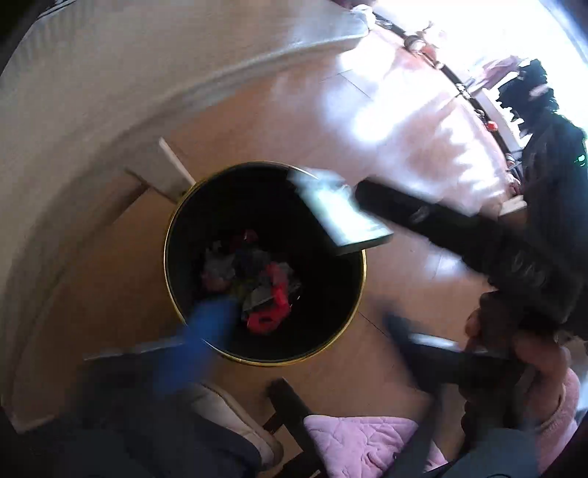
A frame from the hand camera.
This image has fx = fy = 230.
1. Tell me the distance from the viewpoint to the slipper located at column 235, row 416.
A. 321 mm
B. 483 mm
A. 321 mm
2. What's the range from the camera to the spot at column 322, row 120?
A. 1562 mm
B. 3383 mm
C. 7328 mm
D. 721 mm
D. 721 mm
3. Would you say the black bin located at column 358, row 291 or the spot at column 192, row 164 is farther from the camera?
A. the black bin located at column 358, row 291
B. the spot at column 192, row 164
B. the spot at column 192, row 164
